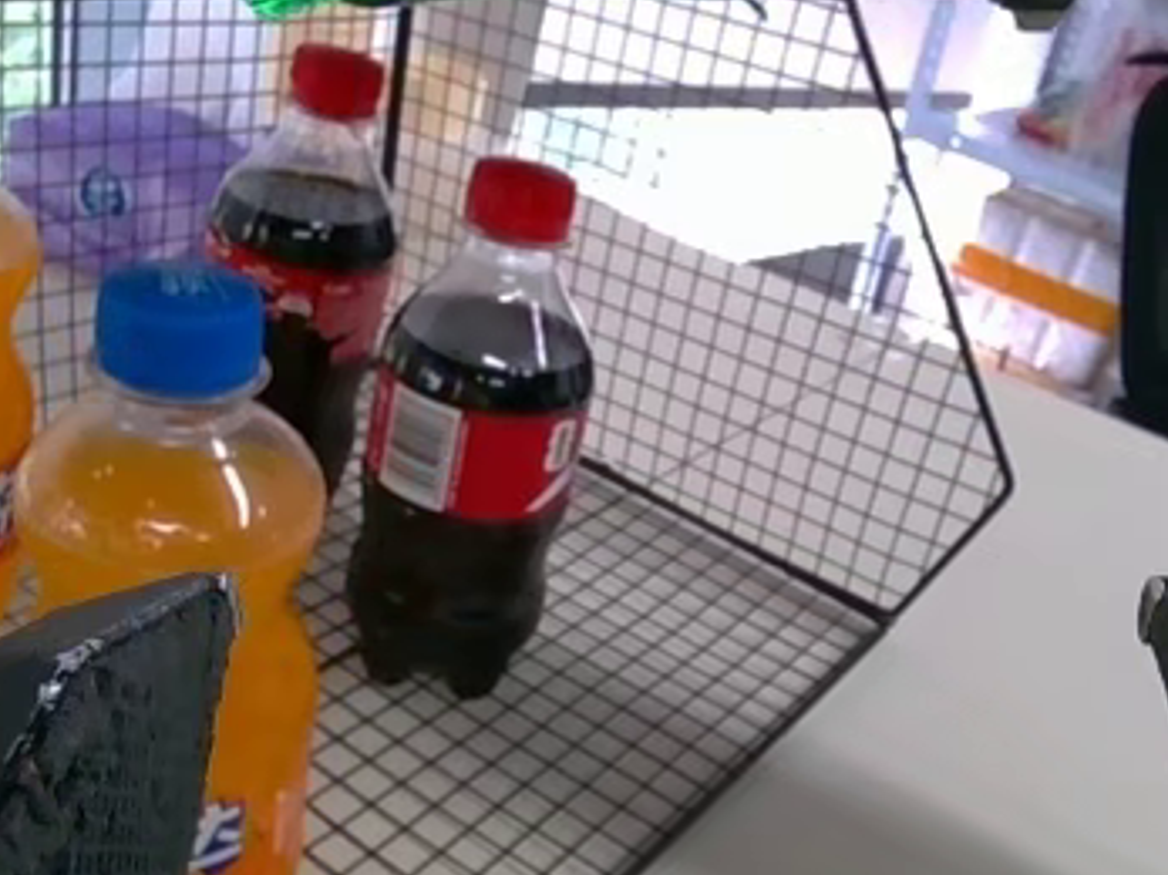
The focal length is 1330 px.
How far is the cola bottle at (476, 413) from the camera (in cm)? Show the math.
Actual size ≈ 14.3 cm
Edges: (419, 669), (532, 167)
Apparent size = sqrt((532 - 419)^2 + (669 - 167)^2) = 515 px
Distance = focal length * actual size / apparent size = 1330 * 14.3 / 515 = 36.9 cm
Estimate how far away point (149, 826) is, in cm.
8.3
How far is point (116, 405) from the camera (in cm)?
23.5
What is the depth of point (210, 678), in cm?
9.7
